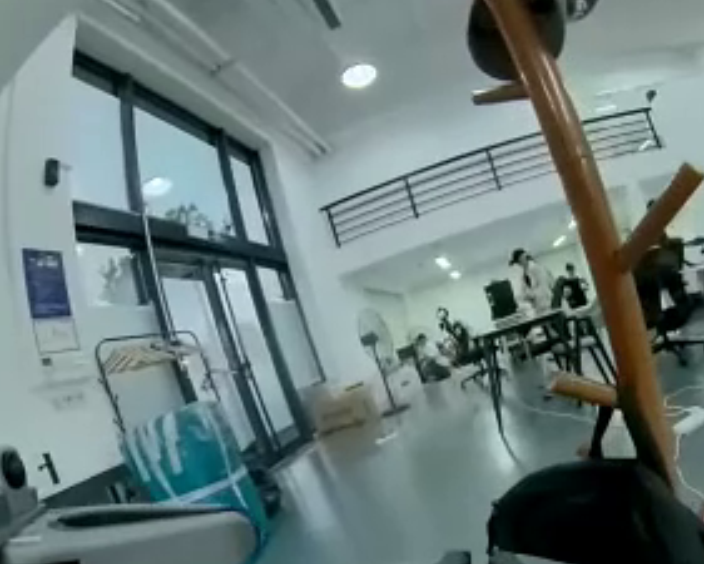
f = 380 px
From the camera, how far is pixel 131,409? Reply in plain English.
Around 2.65 m.
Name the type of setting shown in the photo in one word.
Office
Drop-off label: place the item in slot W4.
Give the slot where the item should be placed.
Slot W4
Estimate the distance between the camera and the point seen at 617,525. Reply in plain English.
Estimated at 0.20 m.
I'd like the distance from the camera to pixel 602,154. Reply in plain English.
It's roughly 4.99 m from the lens.
Is the separation between pixel 261,449 and the camera under 2 m? Return a boolean.
False
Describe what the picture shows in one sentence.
A tilted view of a bright, high-ceilinged room with tall dark-framed windows and doors, a wooden stand in the foreground, a teal wrapped bundle, and people around tables in the background.
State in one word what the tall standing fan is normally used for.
Cooling
